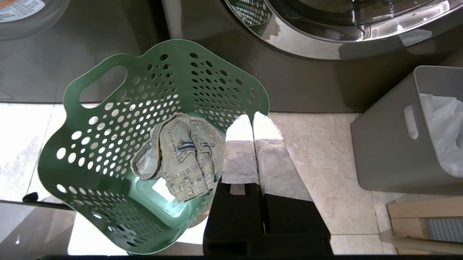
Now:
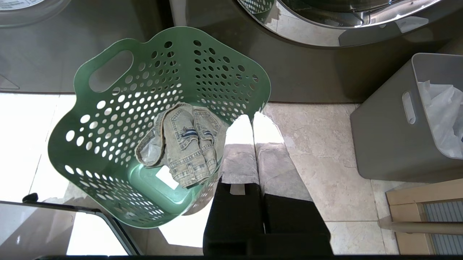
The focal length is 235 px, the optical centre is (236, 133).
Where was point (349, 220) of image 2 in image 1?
[350, 233]
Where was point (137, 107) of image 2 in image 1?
[132, 120]
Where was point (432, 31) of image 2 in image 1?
[435, 44]
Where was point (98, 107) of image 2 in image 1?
[90, 122]
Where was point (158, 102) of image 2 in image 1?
[154, 114]
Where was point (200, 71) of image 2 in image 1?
[197, 83]
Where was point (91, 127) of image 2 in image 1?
[83, 143]
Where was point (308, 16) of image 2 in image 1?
[306, 27]
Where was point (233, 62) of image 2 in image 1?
[231, 76]
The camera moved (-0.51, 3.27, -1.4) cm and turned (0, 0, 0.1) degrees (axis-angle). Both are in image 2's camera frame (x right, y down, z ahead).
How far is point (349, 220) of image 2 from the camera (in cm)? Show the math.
In image 1: (350, 233)
Lens distortion: small
Without the rotation = (350, 233) rotated by (0, 0, -0.1) degrees = (350, 233)
Shift in y = 233 - 220 = 13 px
Pixels from centre = 233 - 133 = 100 px
Depth = (focal length · move down - pixels from centre · move ahead) / shift = (235 · 3.27 - 100 · (-1.4)) / 13 = (768.45 - (-140)) / 13 = 908.45 / 13 = 69.9 cm
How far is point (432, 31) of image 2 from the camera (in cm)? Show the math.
In image 1: (435, 44)
Lens distortion: small
Without the rotation = (435, 44) rotated by (0, 0, -0.1) degrees = (435, 44)
Shift in y = 44 - 31 = 13 px
Pixels from centre = 44 - 133 = -89 px
Depth = (focal length · move down - pixels from centre · move ahead) / shift = (235 · 3.27 - (-89) · (-1.4)) / 13 = (768.45 - 124.6) / 13 = 643.85 / 13 = 49.5 cm
